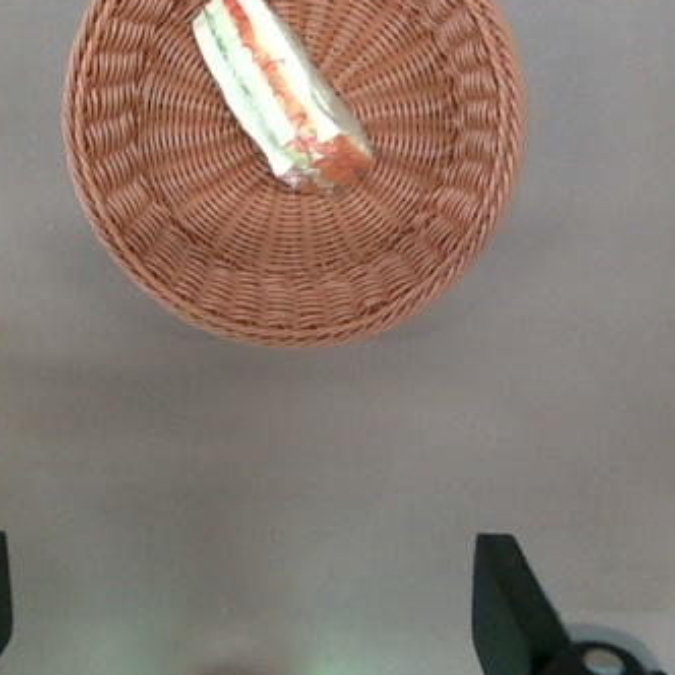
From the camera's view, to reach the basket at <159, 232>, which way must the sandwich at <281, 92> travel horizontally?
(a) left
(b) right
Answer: a
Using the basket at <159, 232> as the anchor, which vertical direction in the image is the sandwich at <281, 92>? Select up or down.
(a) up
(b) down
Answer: a
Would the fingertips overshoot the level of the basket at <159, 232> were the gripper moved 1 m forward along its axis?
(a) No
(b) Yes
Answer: b
